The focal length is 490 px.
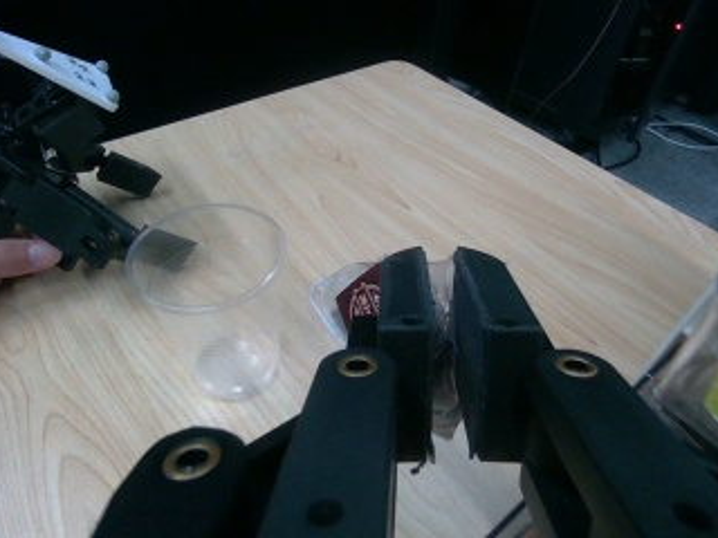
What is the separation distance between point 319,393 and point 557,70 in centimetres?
156.6

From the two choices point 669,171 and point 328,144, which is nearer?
point 328,144

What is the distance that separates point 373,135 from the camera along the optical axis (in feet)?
1.57

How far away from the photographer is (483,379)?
0.08m

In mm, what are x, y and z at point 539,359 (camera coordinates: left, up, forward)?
(-28, -14, 74)

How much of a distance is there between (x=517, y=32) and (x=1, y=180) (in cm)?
136.7

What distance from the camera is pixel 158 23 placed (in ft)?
3.56

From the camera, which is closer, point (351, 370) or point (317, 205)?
point (351, 370)

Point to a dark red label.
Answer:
(364, 301)

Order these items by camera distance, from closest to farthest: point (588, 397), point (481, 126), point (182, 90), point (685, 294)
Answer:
point (588, 397) → point (685, 294) → point (481, 126) → point (182, 90)

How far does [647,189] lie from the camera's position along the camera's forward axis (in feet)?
4.82

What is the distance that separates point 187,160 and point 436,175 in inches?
8.69

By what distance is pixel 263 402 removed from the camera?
0.28 meters

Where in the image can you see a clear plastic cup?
(209, 279)

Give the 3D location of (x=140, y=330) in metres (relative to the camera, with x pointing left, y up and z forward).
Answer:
(0.135, -0.038, 0.310)

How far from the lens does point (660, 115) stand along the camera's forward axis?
5.819 ft

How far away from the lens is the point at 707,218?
1380mm

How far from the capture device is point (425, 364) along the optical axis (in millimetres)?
79

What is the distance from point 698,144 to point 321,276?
1.88 m
